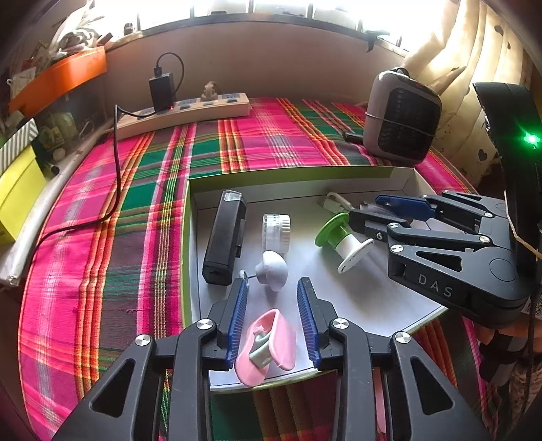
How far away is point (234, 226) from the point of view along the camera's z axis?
0.449ft

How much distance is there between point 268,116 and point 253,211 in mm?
233

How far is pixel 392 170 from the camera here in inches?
7.48

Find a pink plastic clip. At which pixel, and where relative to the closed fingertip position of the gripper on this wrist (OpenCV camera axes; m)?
[268, 346], offset (-0.001, 0.017, -0.046)

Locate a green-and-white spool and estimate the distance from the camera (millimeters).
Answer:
(339, 241), 141 millimeters

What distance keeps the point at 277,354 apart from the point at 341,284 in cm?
8.0

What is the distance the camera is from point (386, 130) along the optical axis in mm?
226

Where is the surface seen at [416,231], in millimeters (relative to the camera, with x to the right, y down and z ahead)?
(87, 0, 103)

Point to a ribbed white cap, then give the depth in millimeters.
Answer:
(276, 231), 138 millimeters

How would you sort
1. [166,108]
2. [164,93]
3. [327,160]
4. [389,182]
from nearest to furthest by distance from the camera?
[389,182], [327,160], [164,93], [166,108]

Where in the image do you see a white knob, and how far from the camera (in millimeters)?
(271, 270), 122 millimeters

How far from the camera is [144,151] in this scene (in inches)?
9.77

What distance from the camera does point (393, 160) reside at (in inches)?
10.29

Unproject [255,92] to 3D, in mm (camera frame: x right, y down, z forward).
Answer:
(-37, -339, 430)

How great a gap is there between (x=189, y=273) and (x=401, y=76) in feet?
1.042

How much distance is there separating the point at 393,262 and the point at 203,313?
0.117m

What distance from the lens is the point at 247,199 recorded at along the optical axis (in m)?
0.182

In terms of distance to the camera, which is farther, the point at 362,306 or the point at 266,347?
the point at 362,306

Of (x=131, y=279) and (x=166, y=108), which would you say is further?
(x=166, y=108)

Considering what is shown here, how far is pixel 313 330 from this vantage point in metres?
0.077

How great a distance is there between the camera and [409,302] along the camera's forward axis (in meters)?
0.134
